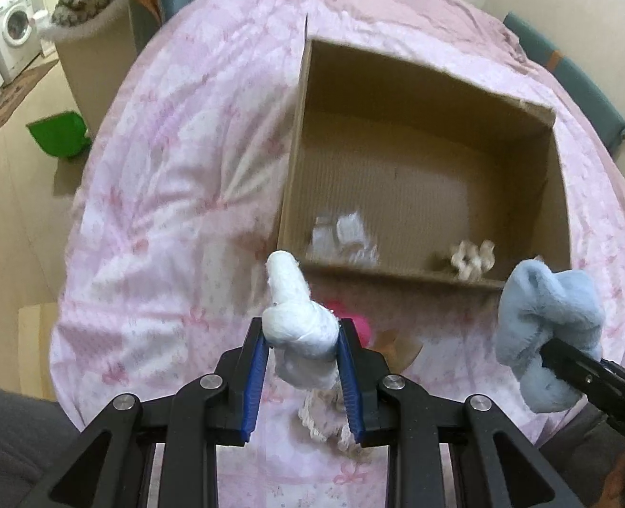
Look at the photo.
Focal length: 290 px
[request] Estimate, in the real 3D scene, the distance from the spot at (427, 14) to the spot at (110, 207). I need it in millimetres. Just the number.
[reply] 1297
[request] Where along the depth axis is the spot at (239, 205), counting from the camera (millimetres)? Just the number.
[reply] 282
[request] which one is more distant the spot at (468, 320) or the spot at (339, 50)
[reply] spot at (468, 320)
